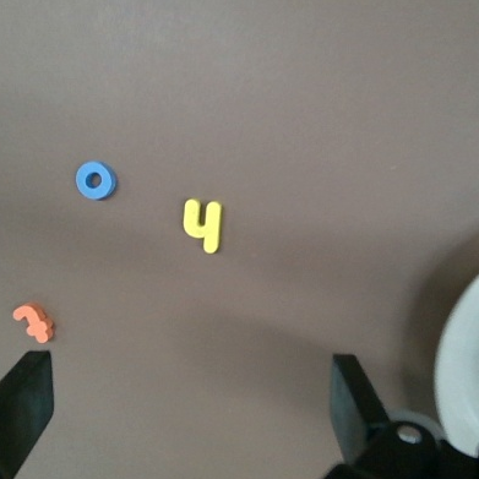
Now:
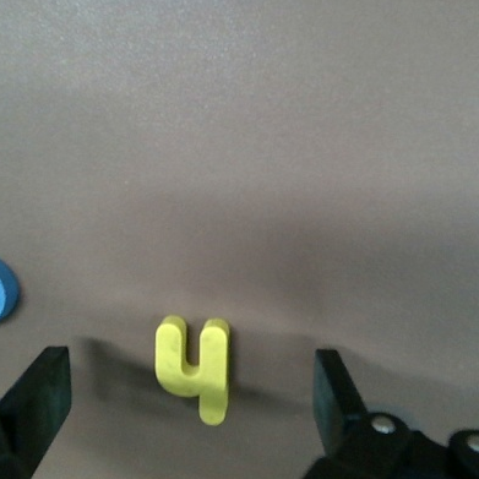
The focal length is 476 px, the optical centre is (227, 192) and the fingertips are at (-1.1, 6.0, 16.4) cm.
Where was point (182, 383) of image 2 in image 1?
[196, 230]
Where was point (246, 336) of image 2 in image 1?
[231, 212]
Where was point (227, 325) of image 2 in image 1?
[221, 205]
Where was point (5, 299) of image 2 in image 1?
[110, 185]
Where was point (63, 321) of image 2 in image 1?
[138, 199]
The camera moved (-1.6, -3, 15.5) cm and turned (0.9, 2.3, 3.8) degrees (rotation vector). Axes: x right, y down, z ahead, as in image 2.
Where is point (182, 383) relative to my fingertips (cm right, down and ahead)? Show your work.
Match in image 1: (196, 230)
Lens distortion: small
Without the rotation = (196, 230) rotated by (-0.9, -2.3, -3.8) degrees = (180, 240)
Parallax in y = 240 − 383 = -143 px
Pixels from centre = 240 − 192 = 48 px
Depth = (focal length × move down − pixels from centre × move ahead) ÷ parallax = (476 × (-3) − 48 × 15.5) ÷ (-143) = (-1428 − 744) ÷ (-143) = -2172 ÷ (-143) = 15.2 cm
Right of the camera = (x − centre x) × depth ÷ focal length = (182 − 227) × 15.2 ÷ 476 = -1.4 cm
Down from the camera = (y − centre y) × depth ÷ focal length = (383 − 192) × 15.2 ÷ 476 = 6.1 cm
From the fingertips = (right, down, depth) − fingertips = (-1.4, 6.1, 15.2) − (-1.1, 6.0, 16.4) = (-0.3, 0.1, -1.2) cm
Between the fingers? yes
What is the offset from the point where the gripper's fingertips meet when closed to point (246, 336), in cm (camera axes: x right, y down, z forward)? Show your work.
Match in image 1: (231, 212)
Lens distortion: small
Without the rotation = (231, 212) rotated by (-0.9, -2.3, -3.8) degrees = (213, 220)
Parallax in y = 220 − 336 = -116 px
Pixels from centre = 220 − 192 = 28 px
Depth = (focal length × move down − pixels from centre × move ahead) ÷ parallax = (476 × (-3) − 28 × 15.5) ÷ (-116) = (-1428 − 434) ÷ (-116) = -1862 ÷ (-116) = 16.1 cm
Right of the camera = (x − centre x) × depth ÷ focal length = (246 − 227) × 16.1 ÷ 476 = 0.6 cm
Down from the camera = (y − centre y) × depth ÷ focal length = (336 − 192) × 16.1 ÷ 476 = 4.9 cm
From the fingertips = (right, down, depth) − fingertips = (0.6, 4.9, 16.1) − (-1.1, 6.0, 16.4) = (1.7, -1.1, -0.3) cm
Between the fingers? maybe
